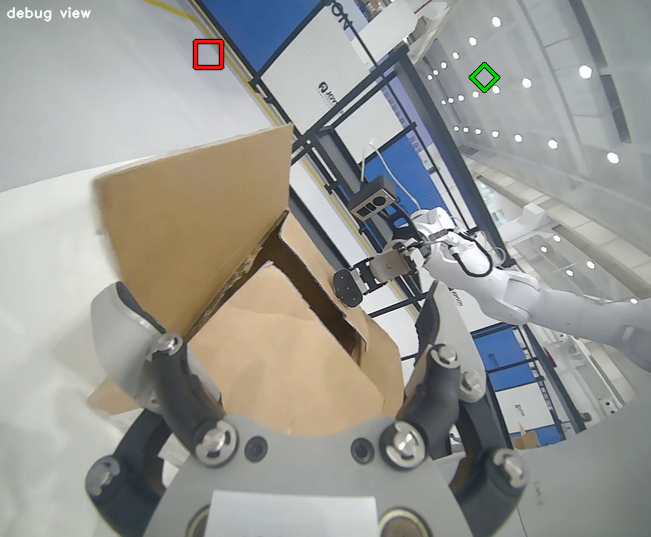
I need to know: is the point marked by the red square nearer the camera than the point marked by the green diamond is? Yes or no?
Yes
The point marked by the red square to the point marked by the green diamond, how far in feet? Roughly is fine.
About 16 feet
